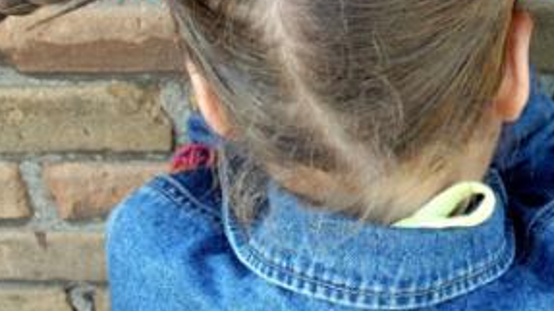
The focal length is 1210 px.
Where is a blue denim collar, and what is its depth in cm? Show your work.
Pixel: (367, 252)
Edges: (232, 244), (514, 259)
Span in the image = √((514 − 232)² + (259 − 244)²) = 282 px
Actual span ≈ 12.4 cm
Depth = focal length × actual span ÷ span in the image = 1210 × 12.4 ÷ 282 = 53.2 cm
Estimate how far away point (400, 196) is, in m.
0.54
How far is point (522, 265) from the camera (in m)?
0.57
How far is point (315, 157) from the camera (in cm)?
52.0
